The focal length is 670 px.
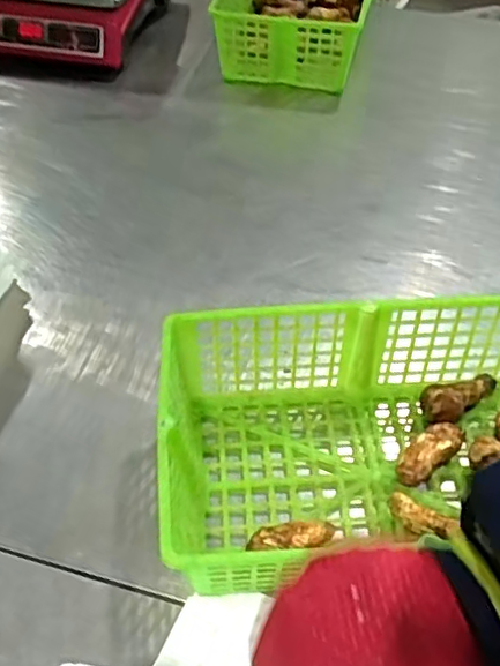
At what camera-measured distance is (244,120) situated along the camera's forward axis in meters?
0.911

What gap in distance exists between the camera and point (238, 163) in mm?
850

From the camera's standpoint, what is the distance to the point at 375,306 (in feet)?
1.822

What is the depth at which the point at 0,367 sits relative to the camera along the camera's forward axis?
2.134ft

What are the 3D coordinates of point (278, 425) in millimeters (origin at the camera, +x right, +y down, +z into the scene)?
(26, 83, 601)

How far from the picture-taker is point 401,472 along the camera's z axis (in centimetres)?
54.3

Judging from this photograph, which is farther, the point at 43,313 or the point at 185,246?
the point at 185,246

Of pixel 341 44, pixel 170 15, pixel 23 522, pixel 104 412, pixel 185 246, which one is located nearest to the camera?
pixel 23 522

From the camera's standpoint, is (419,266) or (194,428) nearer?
(194,428)

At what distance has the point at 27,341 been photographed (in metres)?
0.672

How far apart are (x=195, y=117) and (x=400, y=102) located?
0.929 feet

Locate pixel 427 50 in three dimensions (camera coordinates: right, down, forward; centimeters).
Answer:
(26.8, -42.7, 103.8)

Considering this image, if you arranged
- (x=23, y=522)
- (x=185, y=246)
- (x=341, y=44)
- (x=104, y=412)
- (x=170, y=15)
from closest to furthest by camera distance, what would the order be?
(x=23, y=522) → (x=104, y=412) → (x=185, y=246) → (x=341, y=44) → (x=170, y=15)

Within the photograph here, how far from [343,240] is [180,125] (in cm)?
29.7

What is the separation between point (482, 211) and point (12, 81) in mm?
689

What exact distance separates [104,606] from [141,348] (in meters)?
0.252

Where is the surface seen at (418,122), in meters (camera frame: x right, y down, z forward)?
(0.225, -0.281, 0.915)

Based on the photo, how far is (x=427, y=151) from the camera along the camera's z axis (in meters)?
0.880

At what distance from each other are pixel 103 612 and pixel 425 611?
11.67 inches

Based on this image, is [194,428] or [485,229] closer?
[194,428]

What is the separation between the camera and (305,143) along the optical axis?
87.7cm

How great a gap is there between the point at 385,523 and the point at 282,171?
466 millimetres

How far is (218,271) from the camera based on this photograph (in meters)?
0.740
